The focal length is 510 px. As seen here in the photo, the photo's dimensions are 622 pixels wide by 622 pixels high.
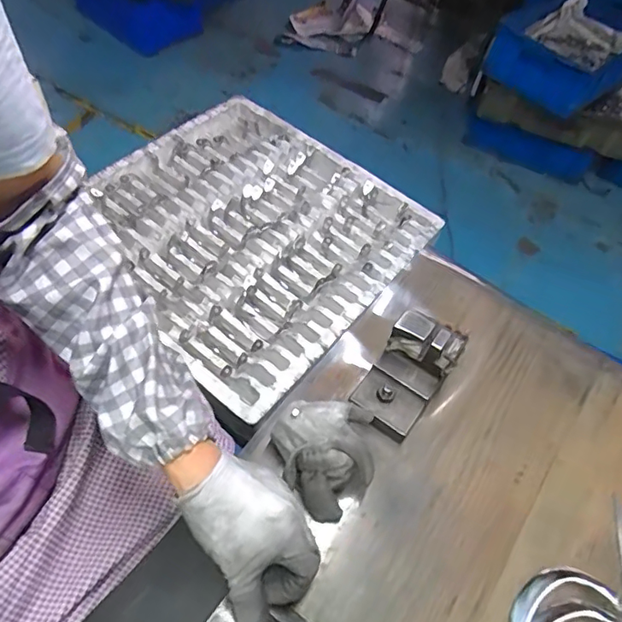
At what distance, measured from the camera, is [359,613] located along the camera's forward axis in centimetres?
39.9

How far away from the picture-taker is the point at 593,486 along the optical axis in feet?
1.578

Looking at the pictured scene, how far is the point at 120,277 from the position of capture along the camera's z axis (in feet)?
1.292

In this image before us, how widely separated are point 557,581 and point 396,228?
2.186 feet

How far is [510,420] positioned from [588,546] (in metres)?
0.122

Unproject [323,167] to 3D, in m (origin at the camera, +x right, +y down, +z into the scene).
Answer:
(0.025, -0.293, 1.048)

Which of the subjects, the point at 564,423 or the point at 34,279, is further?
the point at 564,423

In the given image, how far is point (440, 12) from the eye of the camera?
2188 millimetres

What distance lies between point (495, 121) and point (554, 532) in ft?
6.264

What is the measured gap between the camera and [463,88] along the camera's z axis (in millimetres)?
2320

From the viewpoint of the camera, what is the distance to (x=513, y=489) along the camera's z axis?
18.48 inches

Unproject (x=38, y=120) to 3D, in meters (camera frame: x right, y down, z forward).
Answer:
(-0.166, -0.116, 0.312)

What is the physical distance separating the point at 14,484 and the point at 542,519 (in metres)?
0.449

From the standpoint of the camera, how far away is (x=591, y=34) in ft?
5.754

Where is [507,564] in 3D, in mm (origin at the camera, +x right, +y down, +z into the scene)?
(165, 213, 430)

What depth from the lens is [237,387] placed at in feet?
2.495

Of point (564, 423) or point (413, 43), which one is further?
point (413, 43)

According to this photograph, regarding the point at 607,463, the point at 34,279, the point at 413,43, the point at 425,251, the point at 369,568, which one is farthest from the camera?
the point at 413,43

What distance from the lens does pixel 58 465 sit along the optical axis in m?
0.476

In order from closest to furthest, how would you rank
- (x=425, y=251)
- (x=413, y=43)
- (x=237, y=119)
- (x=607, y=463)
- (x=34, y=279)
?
(x=34, y=279)
(x=607, y=463)
(x=425, y=251)
(x=237, y=119)
(x=413, y=43)

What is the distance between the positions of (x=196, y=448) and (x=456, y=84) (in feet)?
7.986

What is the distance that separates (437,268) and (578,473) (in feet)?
0.882

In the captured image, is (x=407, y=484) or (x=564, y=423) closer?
(x=407, y=484)
